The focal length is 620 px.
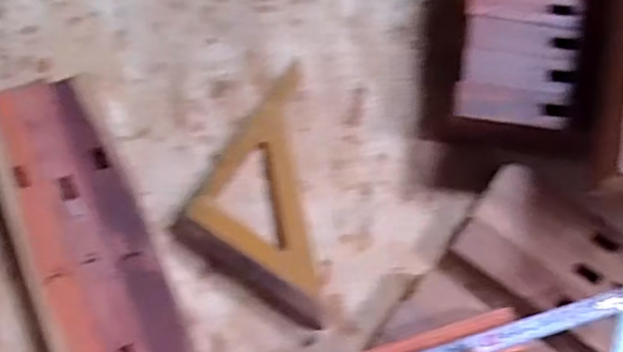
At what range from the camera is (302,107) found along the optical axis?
0.525 meters

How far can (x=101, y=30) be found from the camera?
53.8 centimetres

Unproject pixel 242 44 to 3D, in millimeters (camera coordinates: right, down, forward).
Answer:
(-61, -116, 541)

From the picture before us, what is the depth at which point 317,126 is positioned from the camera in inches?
20.49

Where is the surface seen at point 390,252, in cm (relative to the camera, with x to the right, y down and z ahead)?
(6.3, 6.1, 49.3)

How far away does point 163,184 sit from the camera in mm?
499

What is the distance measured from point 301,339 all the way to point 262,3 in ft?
0.956

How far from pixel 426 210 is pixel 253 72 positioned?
188mm

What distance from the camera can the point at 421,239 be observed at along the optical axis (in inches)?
19.49

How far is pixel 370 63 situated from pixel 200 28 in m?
0.155

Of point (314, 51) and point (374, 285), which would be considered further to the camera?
point (314, 51)

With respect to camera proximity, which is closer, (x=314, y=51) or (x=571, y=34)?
(x=571, y=34)

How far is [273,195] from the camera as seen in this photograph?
0.504 metres

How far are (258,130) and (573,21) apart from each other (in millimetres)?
269

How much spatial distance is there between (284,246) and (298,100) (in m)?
0.126

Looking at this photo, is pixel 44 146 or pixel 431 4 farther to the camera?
pixel 431 4

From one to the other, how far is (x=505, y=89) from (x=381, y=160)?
0.114m

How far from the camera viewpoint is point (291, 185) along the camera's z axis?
0.501 meters

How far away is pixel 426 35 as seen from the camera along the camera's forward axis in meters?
0.546

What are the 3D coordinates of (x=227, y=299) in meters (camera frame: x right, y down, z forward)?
(-0.065, 0.096, 0.480)

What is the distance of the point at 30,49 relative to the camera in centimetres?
52.2
